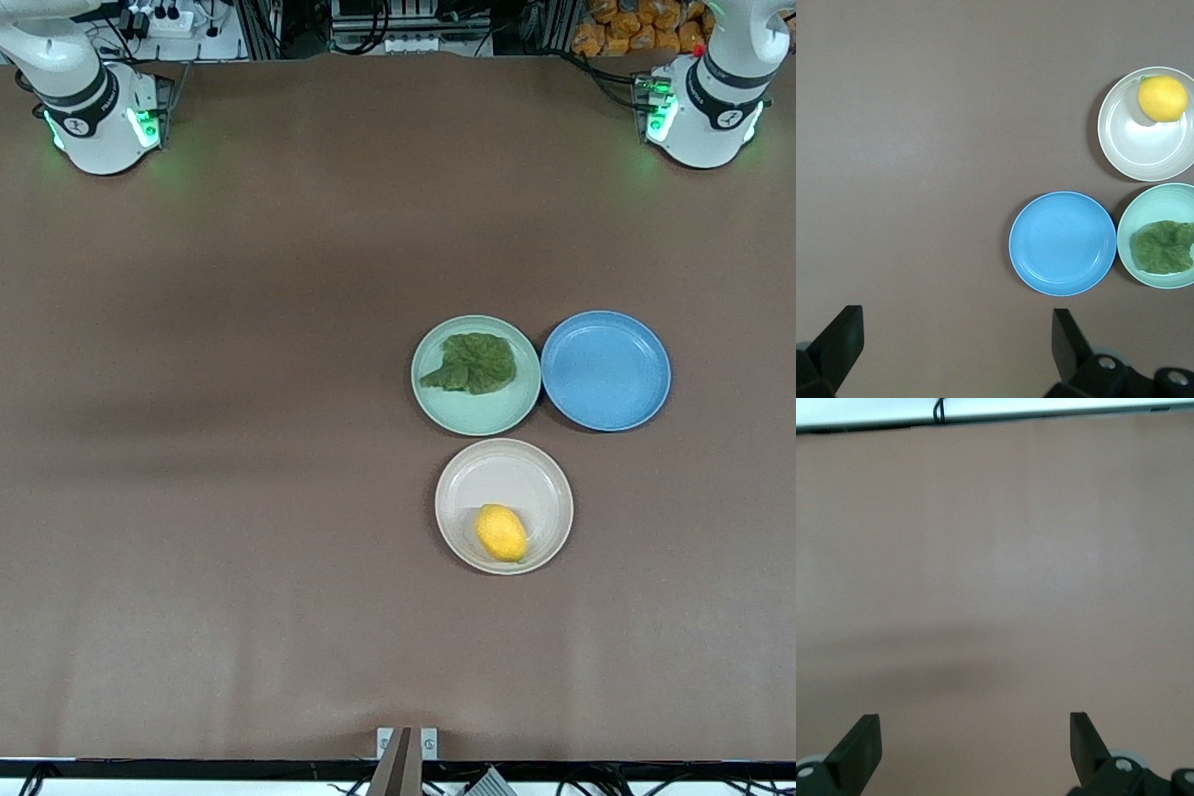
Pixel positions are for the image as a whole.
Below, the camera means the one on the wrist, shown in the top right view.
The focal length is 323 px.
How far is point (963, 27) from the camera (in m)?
0.572
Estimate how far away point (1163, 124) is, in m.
0.574
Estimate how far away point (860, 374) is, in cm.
65.5
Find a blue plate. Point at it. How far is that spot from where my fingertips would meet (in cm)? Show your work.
Where the fingertips would meet: pixel (958, 324), depth ≈ 16.4 cm
Blue plate: pixel (1062, 243), depth ≈ 60.7 cm
Ahead = object depth − fingertip depth = 60.7 − 16.4 = 44.3 cm
Right of the fingertips ≈ 16.9 cm
Down from the fingertips ≈ 1.5 cm
Distance = √(ahead² + right² + down²) = √(44.3² + 16.9² + 1.5²) = 47.4 cm
